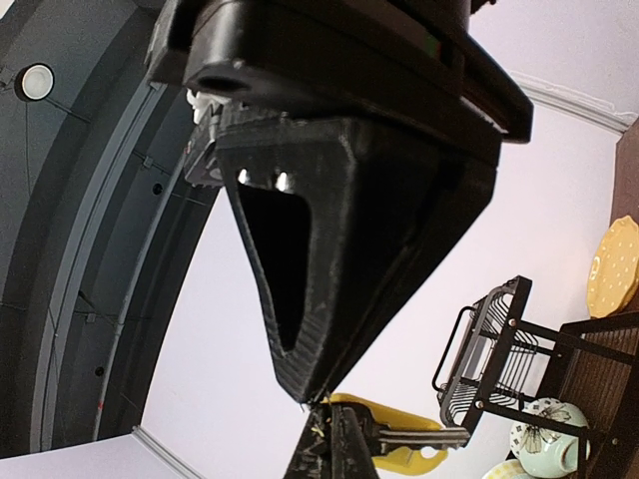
Can you tell me whether the surface at (x=232, y=219) or the surface at (x=491, y=219) is closer to the camera?
The surface at (x=491, y=219), it seems.
I need to know which of the surface at (x=374, y=39) and the surface at (x=132, y=317) is farther from the camera.
The surface at (x=132, y=317), I'd say.
What's the depth to the surface at (x=265, y=385)? A rough figure will do.
About 72cm.
I need the actual distance from the surface at (x=132, y=317) to the surface at (x=374, y=39), not the on-screen one. A rough figure will do.
Just about 335cm.
